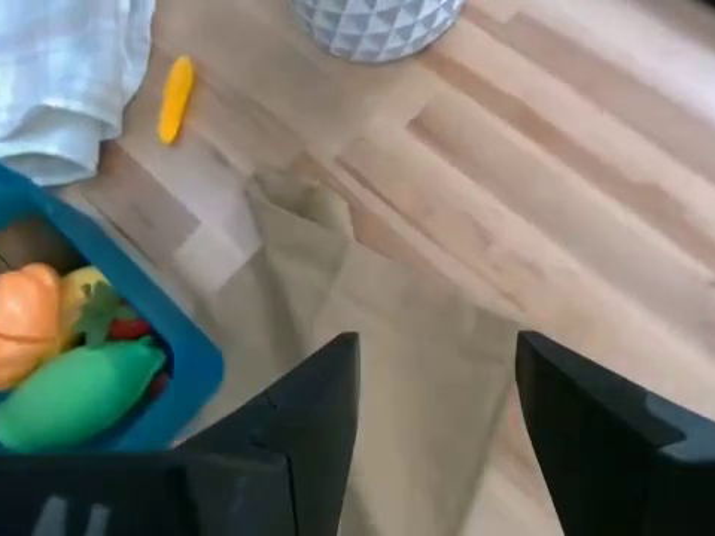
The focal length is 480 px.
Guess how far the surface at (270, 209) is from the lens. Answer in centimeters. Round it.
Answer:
31 cm.
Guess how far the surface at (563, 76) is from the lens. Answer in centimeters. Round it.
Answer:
30 cm.
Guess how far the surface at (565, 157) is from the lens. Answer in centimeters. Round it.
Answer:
29 cm.
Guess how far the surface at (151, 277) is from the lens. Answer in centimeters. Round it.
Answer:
33 cm.
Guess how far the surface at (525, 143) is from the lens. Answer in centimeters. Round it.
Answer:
30 cm.
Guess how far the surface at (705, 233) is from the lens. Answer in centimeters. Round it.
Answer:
27 cm.
